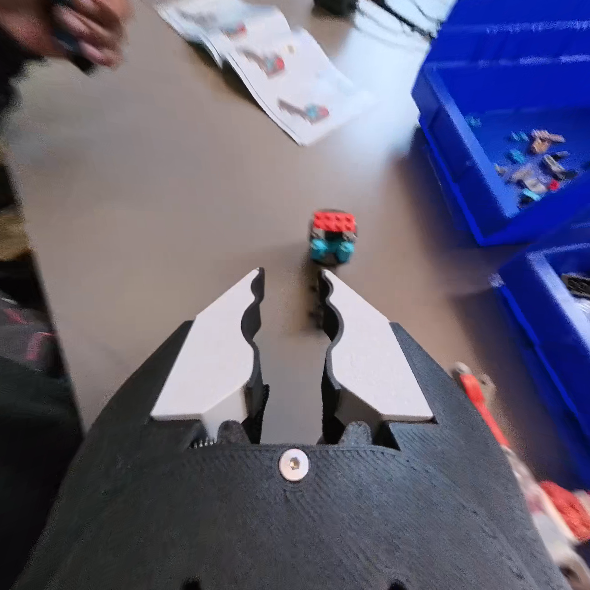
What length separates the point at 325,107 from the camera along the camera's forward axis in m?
0.315

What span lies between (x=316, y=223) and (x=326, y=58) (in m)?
0.311

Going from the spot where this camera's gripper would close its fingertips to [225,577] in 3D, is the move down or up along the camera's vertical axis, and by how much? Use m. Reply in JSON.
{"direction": "down", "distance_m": 0.058}

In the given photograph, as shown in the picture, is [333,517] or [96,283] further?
[96,283]

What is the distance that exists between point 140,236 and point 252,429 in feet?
0.672

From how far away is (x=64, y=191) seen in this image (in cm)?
26.1

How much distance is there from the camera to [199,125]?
11.84 inches

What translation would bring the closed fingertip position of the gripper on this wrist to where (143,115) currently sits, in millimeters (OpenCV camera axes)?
(-186, -208, 154)

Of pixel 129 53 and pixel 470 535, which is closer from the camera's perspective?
pixel 470 535

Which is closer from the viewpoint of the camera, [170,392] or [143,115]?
[170,392]

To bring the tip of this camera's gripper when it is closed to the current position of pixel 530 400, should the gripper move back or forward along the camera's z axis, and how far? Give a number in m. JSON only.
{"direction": "forward", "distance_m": 0.033}

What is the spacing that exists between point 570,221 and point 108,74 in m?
0.526

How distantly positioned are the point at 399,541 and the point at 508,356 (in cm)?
22.0

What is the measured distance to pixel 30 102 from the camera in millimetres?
314

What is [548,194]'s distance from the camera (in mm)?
163

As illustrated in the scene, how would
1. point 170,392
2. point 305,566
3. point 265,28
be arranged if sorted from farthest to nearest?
1. point 265,28
2. point 170,392
3. point 305,566

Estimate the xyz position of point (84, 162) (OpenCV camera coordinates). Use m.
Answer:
(-0.235, -0.149, 0.277)

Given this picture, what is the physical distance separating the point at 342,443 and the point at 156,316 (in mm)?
201

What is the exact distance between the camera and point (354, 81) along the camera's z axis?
0.336 metres

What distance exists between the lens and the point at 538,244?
168 mm

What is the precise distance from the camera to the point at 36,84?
328 millimetres

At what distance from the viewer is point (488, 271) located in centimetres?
22.8

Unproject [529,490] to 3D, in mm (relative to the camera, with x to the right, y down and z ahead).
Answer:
(128, 107, 135)

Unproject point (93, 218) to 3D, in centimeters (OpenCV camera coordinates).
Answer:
(-20.3, -7.7, 24.9)

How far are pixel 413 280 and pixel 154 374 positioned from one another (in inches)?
8.49

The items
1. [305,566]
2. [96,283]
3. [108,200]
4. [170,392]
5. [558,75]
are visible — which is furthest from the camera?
[558,75]

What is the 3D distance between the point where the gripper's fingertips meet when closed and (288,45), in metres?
0.371
